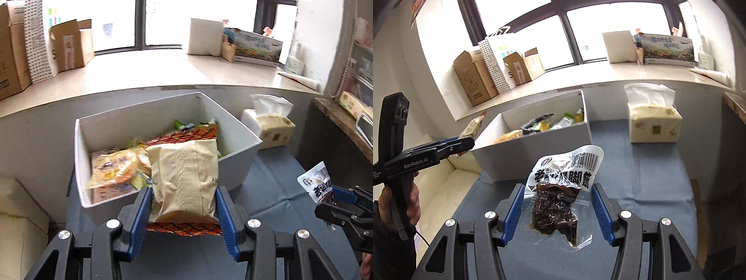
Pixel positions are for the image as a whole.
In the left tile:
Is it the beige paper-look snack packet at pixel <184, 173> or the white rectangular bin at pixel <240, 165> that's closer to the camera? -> beige paper-look snack packet
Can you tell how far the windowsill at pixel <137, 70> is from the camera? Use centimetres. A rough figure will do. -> 49
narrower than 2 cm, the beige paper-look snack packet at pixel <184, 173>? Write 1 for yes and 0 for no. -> 0
